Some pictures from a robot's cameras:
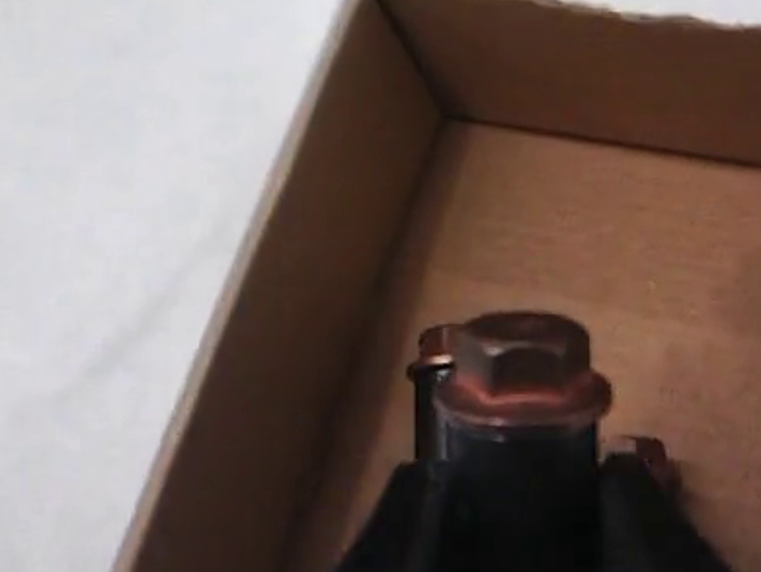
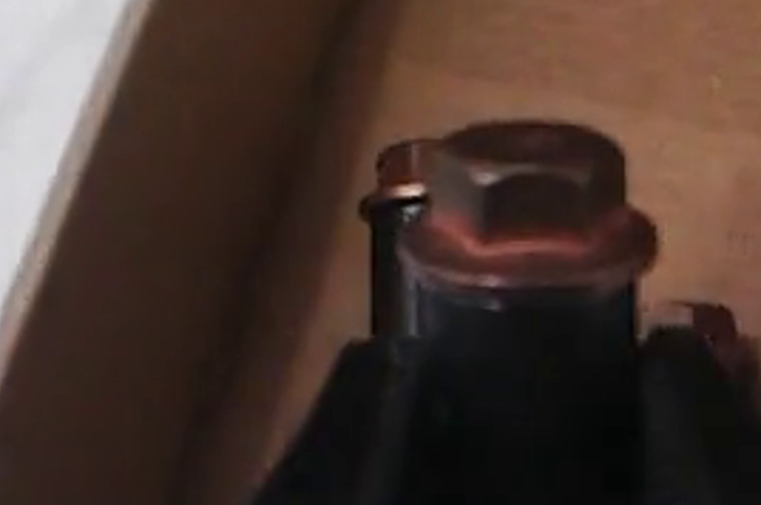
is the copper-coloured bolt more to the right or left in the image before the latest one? right
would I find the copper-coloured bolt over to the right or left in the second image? right
